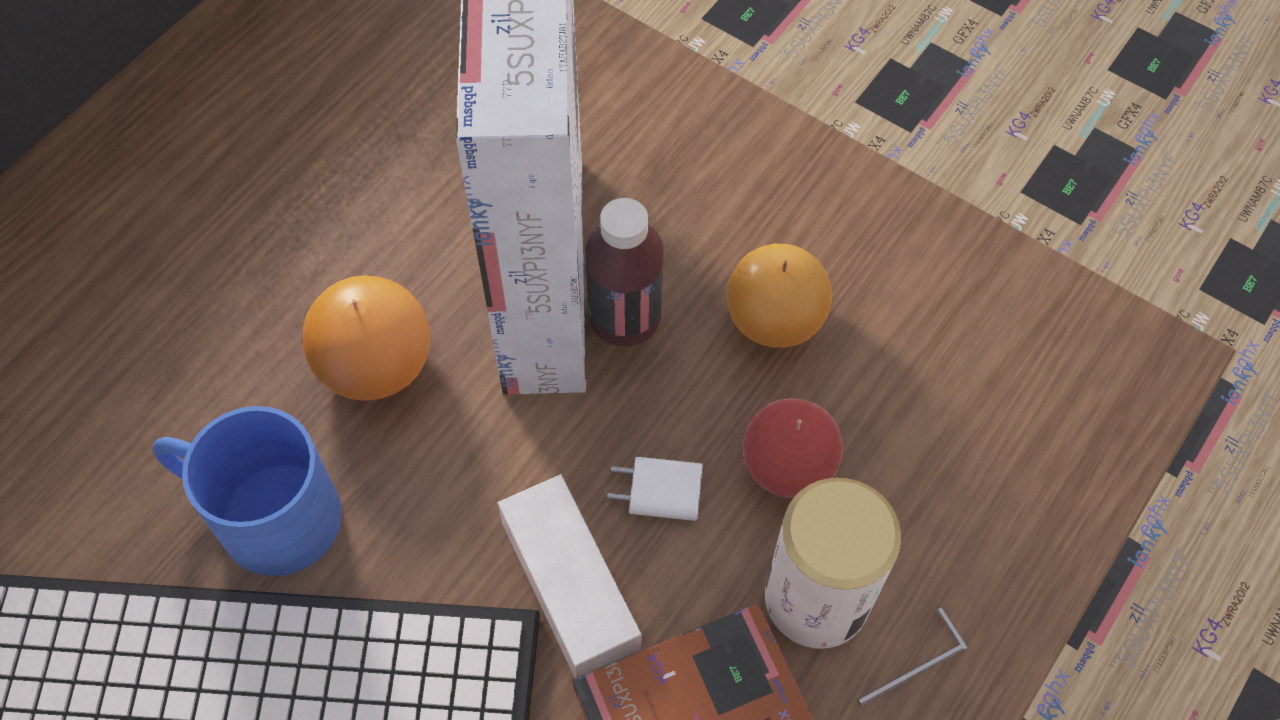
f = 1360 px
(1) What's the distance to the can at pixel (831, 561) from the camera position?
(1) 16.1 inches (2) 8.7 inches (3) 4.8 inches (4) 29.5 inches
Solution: 4
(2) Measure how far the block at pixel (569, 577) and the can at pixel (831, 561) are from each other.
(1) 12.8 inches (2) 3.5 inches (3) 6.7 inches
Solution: 3
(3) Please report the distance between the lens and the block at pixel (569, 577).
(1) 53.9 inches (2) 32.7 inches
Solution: 2
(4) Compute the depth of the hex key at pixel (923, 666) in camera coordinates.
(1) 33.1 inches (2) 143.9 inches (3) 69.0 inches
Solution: 1
